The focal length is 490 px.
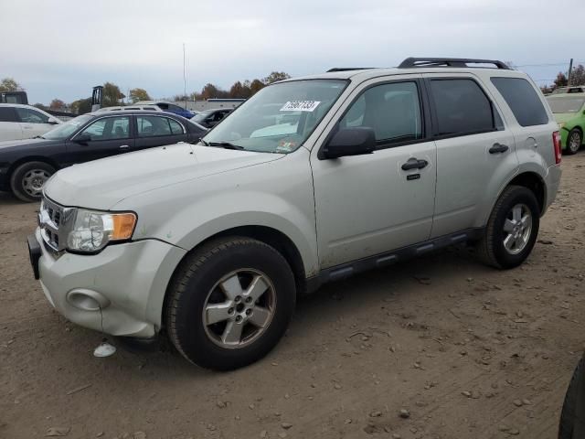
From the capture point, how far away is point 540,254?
5008 mm

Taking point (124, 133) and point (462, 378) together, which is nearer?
point (462, 378)

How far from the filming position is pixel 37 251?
9.65 feet

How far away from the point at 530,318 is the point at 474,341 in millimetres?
630

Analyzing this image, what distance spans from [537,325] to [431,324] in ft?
2.47

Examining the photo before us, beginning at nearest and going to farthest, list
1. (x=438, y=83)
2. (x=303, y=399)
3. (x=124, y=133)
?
(x=303, y=399)
(x=438, y=83)
(x=124, y=133)

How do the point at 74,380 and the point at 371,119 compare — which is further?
the point at 371,119

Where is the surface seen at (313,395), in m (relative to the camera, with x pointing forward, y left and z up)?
(2.75, -0.12, -0.99)

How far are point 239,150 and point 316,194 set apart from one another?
0.67m

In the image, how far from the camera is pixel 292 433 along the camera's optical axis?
96.7 inches

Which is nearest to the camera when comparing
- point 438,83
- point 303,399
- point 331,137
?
point 303,399

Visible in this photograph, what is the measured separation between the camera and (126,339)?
8.89ft

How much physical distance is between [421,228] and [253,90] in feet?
246

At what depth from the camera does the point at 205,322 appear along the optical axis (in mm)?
2760

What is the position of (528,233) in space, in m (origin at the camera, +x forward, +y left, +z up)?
(4.62, -2.22, -0.13)

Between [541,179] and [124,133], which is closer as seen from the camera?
[541,179]

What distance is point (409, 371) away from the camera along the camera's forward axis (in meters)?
2.96

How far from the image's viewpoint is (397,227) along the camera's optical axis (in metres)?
3.60

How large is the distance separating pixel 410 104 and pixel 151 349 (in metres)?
2.54

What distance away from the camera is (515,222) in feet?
14.5

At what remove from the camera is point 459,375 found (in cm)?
291

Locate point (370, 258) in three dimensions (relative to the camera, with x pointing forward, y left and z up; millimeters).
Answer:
(3545, -565, -281)

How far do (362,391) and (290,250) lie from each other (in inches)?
37.6
